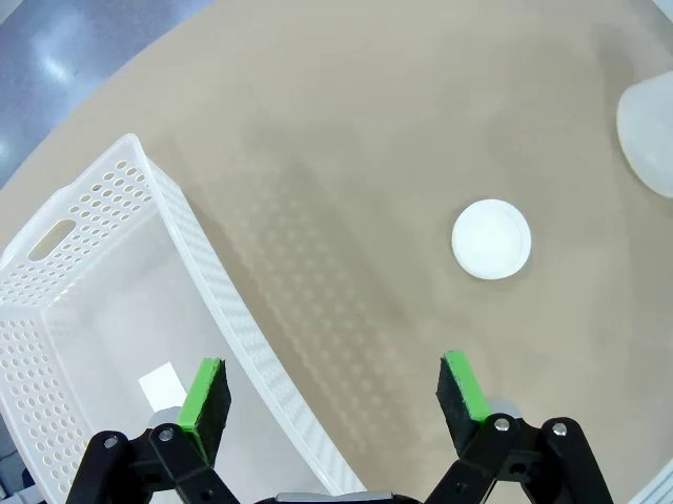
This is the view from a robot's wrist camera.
[request] Estimate the distance that separates the white perforated basket at x=110, y=305 and the small white stopper at x=491, y=239. Tell me briefly.
[reply] Straight line: 29.1 cm.
[request] Is distance camera to the small white stopper at x=491, y=239 smaller than 60 cm?
[reply] yes
[request] does the white perforated basket at x=110, y=305 sit further than 17 cm away from the lens
[reply] yes
[request] I need the actual distance from the spot at pixel x=616, y=463 to the spot at pixel x=516, y=169, not the on-screen one. Tell me briefly.
[reply] roughly 25.2 cm
[request] How far does the spot at pixel x=118, y=264 sit from the spot at pixel x=657, y=319? Tell me briefly.
[reply] Best guess: 43.9 cm.
